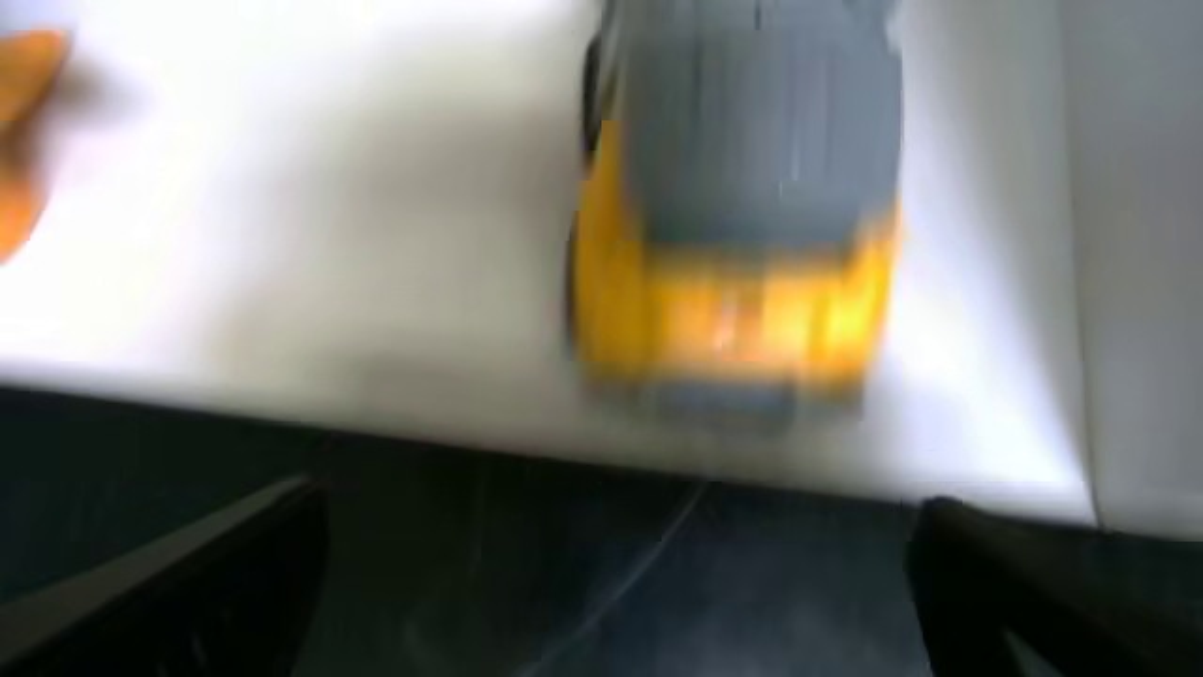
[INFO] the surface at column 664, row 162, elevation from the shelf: 63mm
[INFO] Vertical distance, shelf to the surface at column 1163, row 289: 16mm
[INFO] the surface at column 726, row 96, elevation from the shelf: 69mm
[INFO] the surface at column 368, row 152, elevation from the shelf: 0mm
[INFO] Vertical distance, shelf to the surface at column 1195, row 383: 21mm
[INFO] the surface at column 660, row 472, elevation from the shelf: 0mm
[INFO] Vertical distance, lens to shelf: 139mm
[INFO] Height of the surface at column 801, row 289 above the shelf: 48mm
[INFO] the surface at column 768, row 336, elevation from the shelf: 43mm
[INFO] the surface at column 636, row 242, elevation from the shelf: 48mm
